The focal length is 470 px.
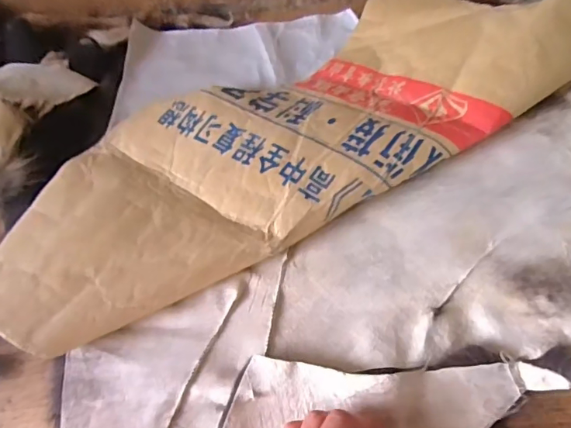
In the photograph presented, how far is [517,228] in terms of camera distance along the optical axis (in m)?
0.426

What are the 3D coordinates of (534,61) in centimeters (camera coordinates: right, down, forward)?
(25.6, -15.5, 46.4)

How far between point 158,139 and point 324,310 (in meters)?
0.253

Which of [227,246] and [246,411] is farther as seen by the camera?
[227,246]

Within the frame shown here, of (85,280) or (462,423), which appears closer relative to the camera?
(462,423)

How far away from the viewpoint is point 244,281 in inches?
17.25

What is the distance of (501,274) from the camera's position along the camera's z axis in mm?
403

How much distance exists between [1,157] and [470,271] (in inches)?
18.29

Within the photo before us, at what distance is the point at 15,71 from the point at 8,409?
36.2cm

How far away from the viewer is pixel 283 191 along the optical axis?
1.451ft

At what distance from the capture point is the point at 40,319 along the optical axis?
0.393m

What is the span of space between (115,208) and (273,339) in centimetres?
19.0

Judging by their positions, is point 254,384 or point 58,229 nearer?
point 254,384

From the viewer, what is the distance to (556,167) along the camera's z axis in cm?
45.4

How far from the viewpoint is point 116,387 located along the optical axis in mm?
402

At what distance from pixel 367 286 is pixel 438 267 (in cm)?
6.9

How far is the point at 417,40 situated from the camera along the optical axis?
0.524 metres

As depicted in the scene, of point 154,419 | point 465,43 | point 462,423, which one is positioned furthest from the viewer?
point 465,43

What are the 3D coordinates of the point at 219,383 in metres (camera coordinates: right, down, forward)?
(-0.055, 0.144, 0.393)

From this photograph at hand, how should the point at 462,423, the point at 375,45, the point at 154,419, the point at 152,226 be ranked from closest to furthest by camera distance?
1. the point at 462,423
2. the point at 154,419
3. the point at 152,226
4. the point at 375,45

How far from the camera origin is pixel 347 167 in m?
0.445

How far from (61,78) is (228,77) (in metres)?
0.184

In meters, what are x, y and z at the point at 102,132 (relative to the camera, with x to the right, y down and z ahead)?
(-0.197, -0.087, 0.546)
